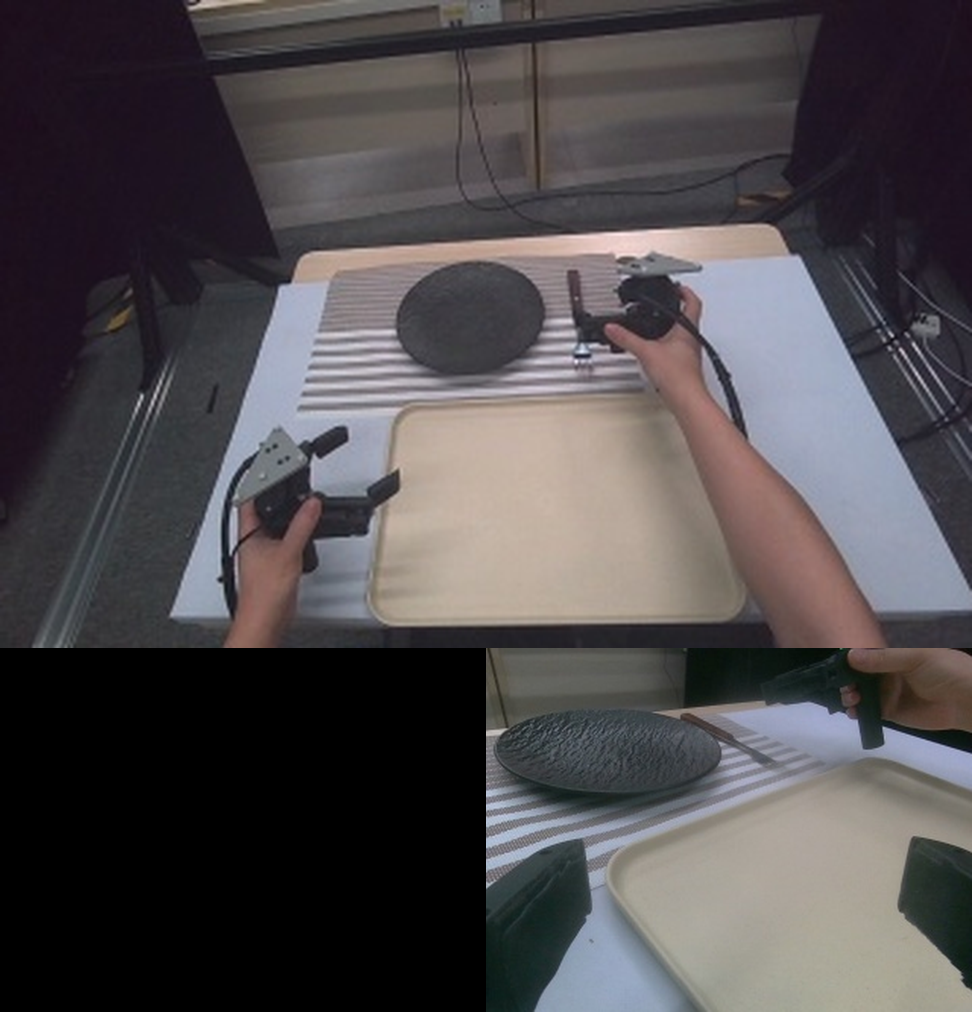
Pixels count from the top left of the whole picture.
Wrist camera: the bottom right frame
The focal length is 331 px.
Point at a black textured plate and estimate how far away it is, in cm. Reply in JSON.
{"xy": [605, 750], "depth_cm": 34.3}
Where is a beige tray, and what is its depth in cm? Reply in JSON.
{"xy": [815, 876], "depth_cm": 22.7}
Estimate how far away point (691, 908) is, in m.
0.19
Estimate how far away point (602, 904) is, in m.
0.19
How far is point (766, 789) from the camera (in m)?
0.33
